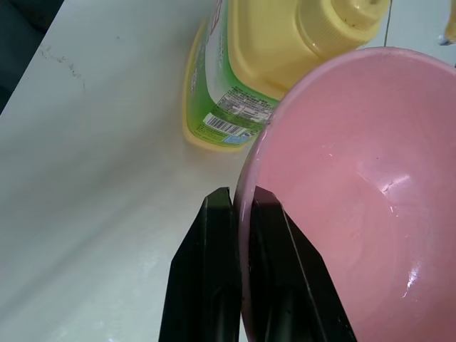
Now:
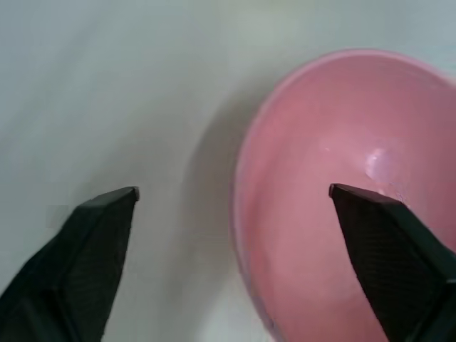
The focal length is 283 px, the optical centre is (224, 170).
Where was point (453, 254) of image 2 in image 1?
on the gripper
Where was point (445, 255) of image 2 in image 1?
on the gripper
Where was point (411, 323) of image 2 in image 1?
on the gripper
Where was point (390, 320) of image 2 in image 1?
on the gripper
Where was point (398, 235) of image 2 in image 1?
on the gripper
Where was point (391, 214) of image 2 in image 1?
on the gripper
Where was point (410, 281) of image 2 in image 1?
on the gripper
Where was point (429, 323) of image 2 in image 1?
on the gripper
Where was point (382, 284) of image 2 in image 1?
on the gripper
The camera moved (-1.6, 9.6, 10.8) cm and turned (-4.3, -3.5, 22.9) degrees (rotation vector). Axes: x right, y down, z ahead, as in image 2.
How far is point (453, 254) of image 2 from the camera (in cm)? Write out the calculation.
Same point in image 1: it moves with the camera, so can't triangulate
Depth ≈ 5.9 cm
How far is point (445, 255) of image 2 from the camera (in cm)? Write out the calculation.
Same point in image 1: it moves with the camera, so can't triangulate
Depth ≈ 5.9 cm
